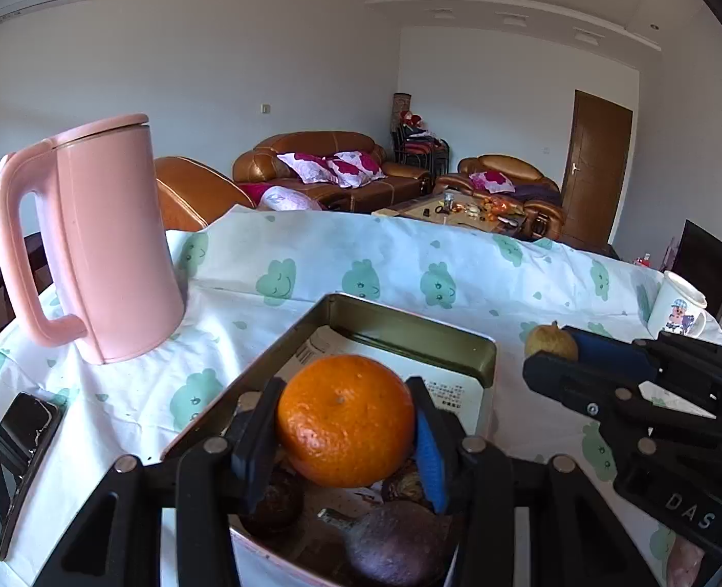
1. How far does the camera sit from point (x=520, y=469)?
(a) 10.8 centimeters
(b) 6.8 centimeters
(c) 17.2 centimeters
b
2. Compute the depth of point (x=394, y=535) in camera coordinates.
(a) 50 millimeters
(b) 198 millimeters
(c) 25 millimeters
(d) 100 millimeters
d
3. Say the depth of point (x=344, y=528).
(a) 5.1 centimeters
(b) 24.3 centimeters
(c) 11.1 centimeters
c
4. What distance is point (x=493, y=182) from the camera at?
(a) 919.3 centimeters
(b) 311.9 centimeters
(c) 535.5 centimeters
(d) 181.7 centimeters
b
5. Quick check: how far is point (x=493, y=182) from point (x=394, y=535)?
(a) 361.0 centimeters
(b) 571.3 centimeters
a
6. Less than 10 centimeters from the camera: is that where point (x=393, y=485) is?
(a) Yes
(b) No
b
